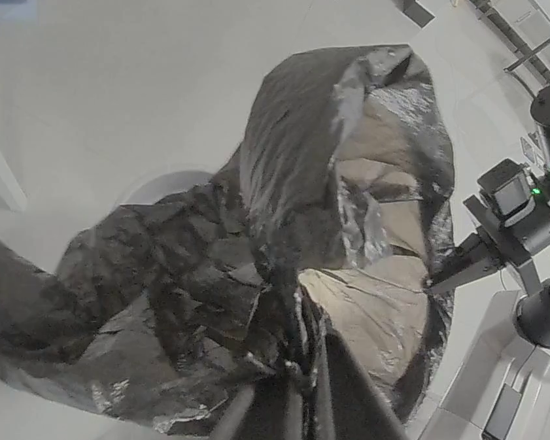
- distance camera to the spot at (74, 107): 62.3 centimeters
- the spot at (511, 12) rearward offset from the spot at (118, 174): 121.7 centimeters
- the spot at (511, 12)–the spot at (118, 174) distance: 280.8 centimeters
